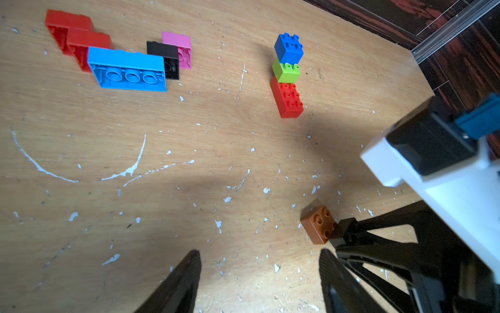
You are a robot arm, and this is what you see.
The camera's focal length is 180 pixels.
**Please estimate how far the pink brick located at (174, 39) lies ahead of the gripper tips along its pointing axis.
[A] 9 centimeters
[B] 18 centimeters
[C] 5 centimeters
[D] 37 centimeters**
B

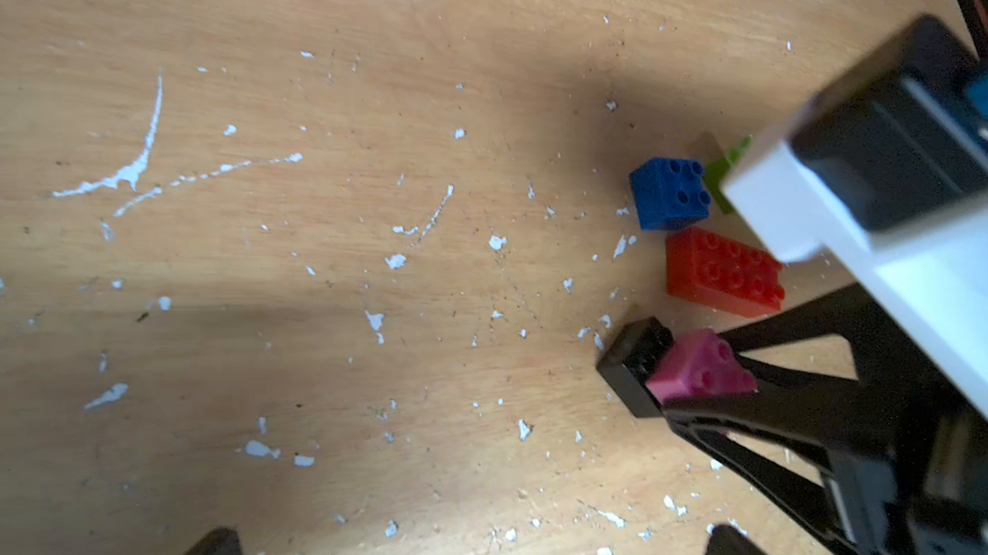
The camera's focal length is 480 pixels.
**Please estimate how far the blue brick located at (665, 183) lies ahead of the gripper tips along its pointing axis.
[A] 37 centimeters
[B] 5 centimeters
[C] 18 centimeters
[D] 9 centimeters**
C

